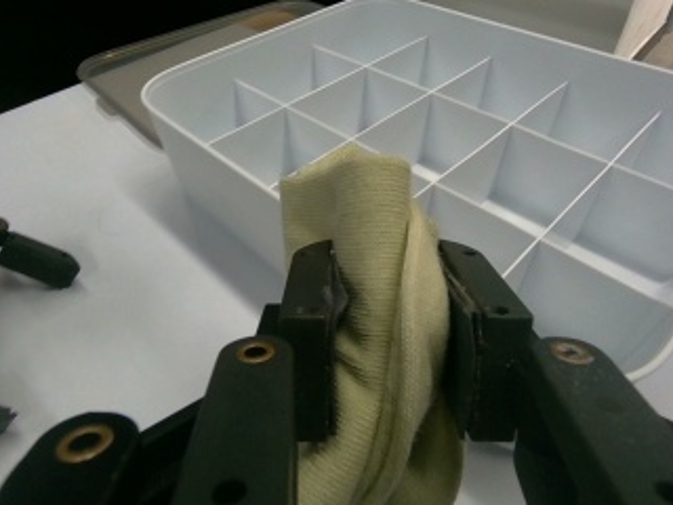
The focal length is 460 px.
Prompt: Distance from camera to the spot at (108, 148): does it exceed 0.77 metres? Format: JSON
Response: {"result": false}

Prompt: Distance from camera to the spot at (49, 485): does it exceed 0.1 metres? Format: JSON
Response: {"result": false}

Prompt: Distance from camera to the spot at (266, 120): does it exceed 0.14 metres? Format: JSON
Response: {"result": true}

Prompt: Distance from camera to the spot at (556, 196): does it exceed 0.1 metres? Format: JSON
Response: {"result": true}

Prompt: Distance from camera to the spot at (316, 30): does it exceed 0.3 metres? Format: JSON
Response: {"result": true}

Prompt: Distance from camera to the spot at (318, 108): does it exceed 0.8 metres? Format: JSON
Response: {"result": false}

